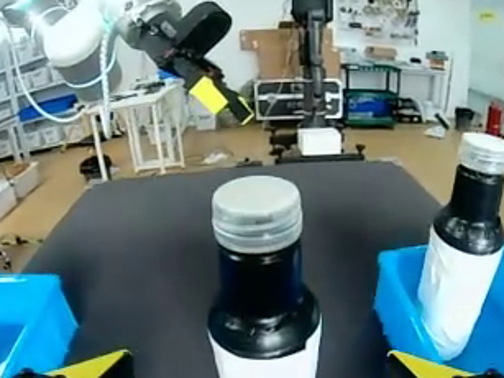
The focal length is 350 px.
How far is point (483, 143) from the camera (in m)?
0.205
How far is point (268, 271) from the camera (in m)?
0.152
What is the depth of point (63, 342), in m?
0.295
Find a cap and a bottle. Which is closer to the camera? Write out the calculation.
Cap: at (255, 206), depth ~ 14.3 cm
Bottle: at (266, 321), depth ~ 16.4 cm
Comparison: 14.3 < 16.4
Answer: cap
